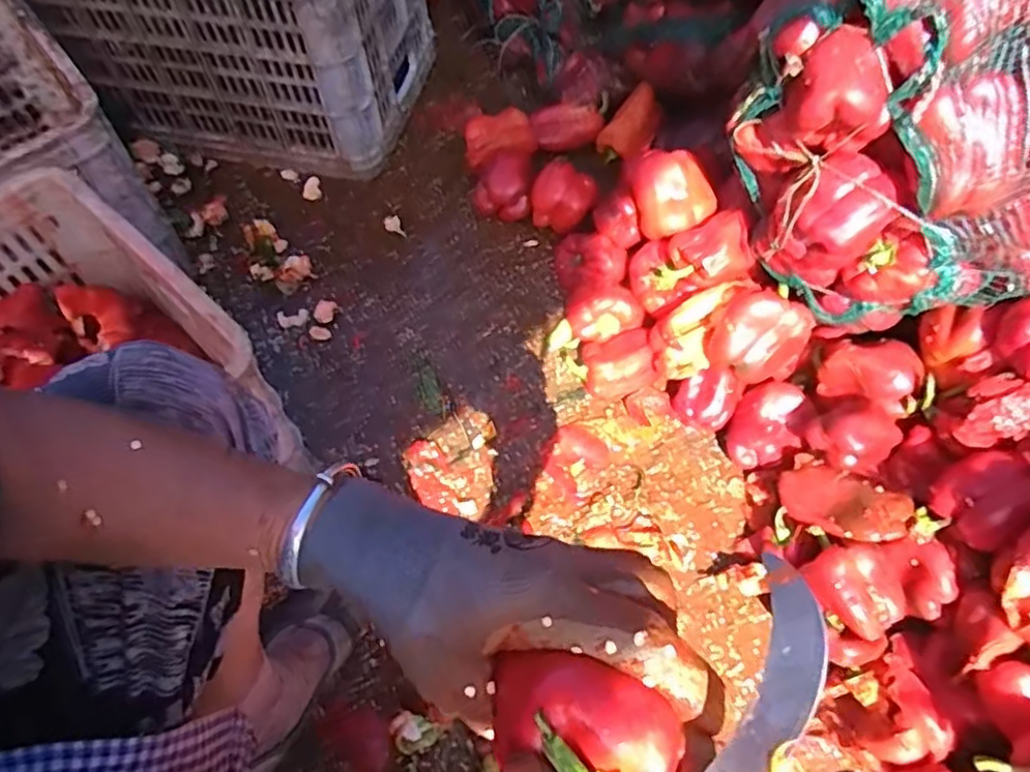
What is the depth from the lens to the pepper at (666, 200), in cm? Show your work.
Edge pixels: (655, 149), (678, 234)
Real span across the line of sight ~ 10.8 cm
Span in the image = sqrt((678 - 655)**2 + (234 - 149)**2) = 88 px
Focal length ~ 670 px
Distance from the camera = focal length * real span / span in the image = 670 * 10.8 / 88 = 82.2 cm
